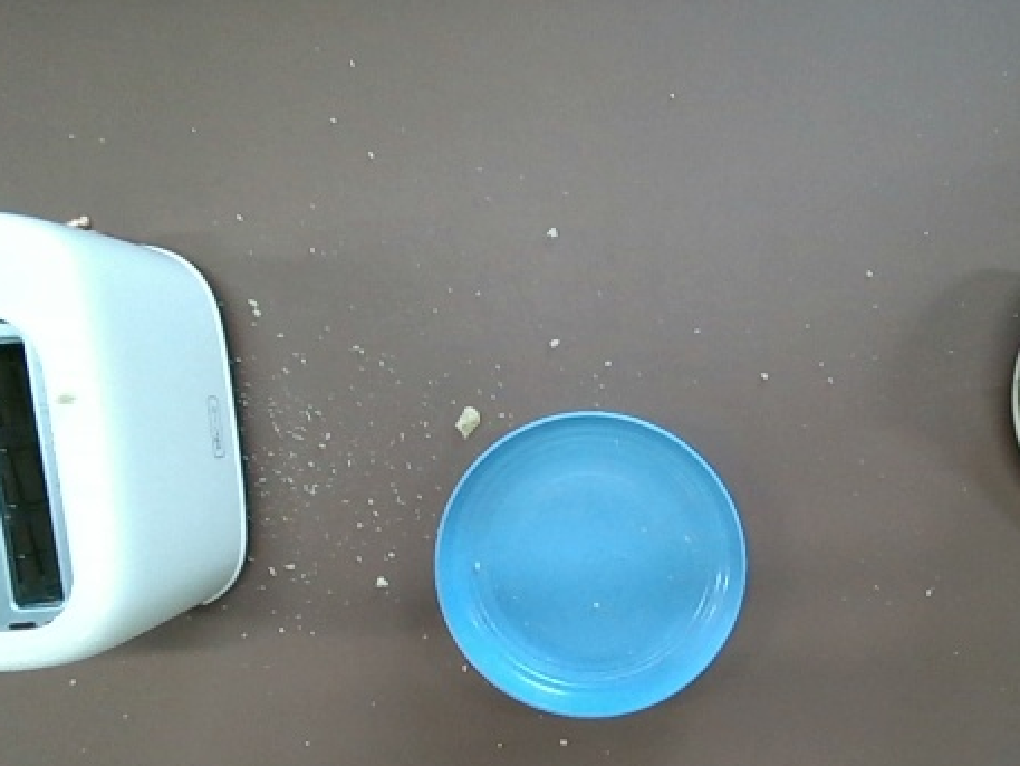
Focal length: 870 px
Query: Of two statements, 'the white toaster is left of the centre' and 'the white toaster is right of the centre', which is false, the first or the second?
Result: the second
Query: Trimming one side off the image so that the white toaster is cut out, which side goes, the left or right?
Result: left
